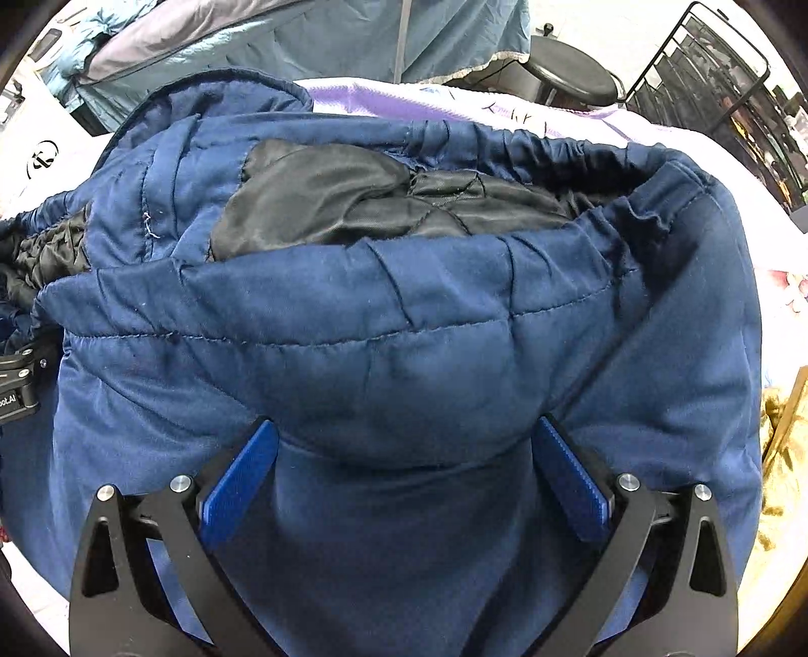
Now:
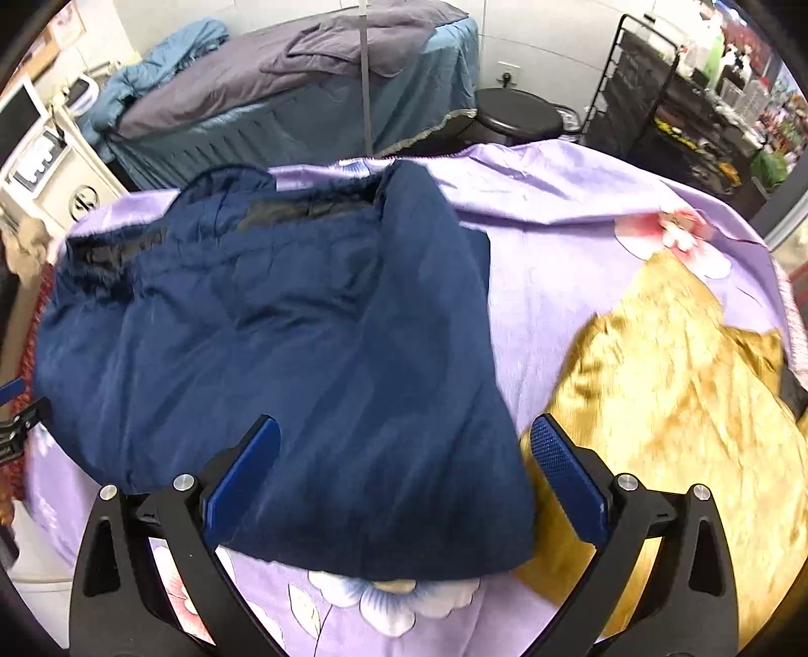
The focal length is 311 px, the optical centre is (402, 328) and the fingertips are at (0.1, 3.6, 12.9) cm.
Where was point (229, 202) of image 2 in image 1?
[203, 140]
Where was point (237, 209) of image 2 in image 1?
[221, 155]
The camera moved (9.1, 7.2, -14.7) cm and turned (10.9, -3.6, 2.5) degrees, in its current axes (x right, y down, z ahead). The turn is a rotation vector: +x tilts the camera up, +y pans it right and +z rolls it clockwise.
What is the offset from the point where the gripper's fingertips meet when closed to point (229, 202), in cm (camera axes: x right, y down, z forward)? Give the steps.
Match in image 1: (203, 140)
Lens distortion: too large to triangulate
Depth ≈ 24.7 cm
Right of the camera ≈ -16.7 cm
Down from the camera ≈ -12.0 cm
Offset = (right, down, depth) - fingertips = (-16.7, -12.0, 24.7) - (0.1, 3.6, 12.9) = (-16.8, -15.6, 11.8) cm
Between the fingers? no
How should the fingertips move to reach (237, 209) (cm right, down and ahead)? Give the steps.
Match in image 1: (221, 155)
Lens distortion: too large to triangulate
Depth ≈ 24.3 cm
Right of the camera ≈ -15.3 cm
Down from the camera ≈ -11.0 cm
Offset = (right, down, depth) - fingertips = (-15.3, -11.0, 24.3) - (0.1, 3.6, 12.9) = (-15.4, -14.6, 11.4) cm
Between the fingers? no
